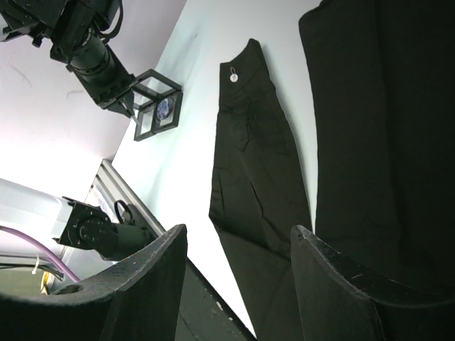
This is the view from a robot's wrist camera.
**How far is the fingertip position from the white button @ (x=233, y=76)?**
Approx. 37.4 cm.

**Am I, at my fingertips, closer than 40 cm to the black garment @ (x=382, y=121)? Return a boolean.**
True

